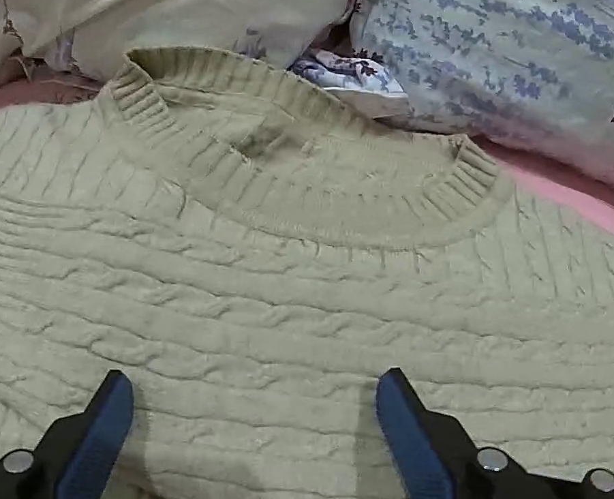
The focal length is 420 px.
Q1. The ribbed collar near (326, 183) — depth?
A1. The camera is 188 millimeters from the ribbed collar near (326, 183).

Q2. How far is the ribbed collar near (326, 183) to pixel (259, 76)?
A2. approx 67 millimeters

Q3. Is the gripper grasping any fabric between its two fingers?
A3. No, the gripper's fingers are open and apart, with nothing held between them.

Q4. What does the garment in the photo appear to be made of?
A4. It appears to be made of knitted yarn.

Q5. From where this photo was taken, how far away is pixel (48, 22)?
A5. 169 millimeters or so.

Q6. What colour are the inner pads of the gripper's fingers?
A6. Dark blue

